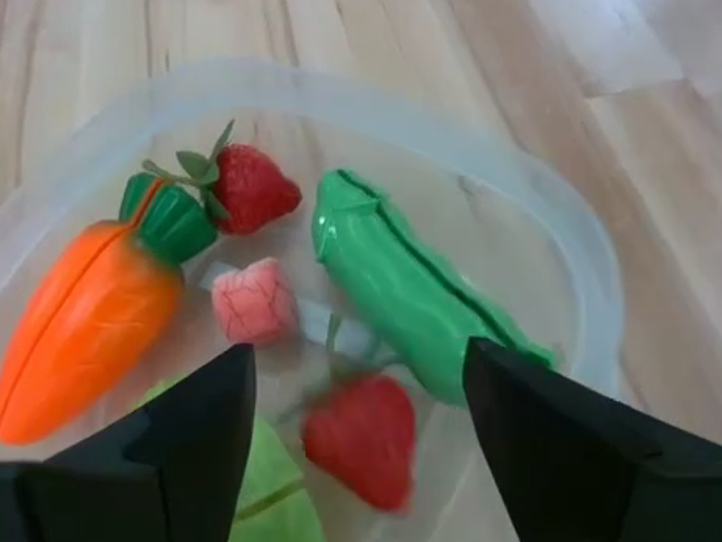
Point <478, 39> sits 238 mm from the camera.
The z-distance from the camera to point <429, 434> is 159 mm.
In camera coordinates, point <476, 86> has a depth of 226 mm.
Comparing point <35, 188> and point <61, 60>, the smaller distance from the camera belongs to point <35, 188>.
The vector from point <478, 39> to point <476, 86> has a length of 29 mm.
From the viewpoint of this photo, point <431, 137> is 214 mm away.
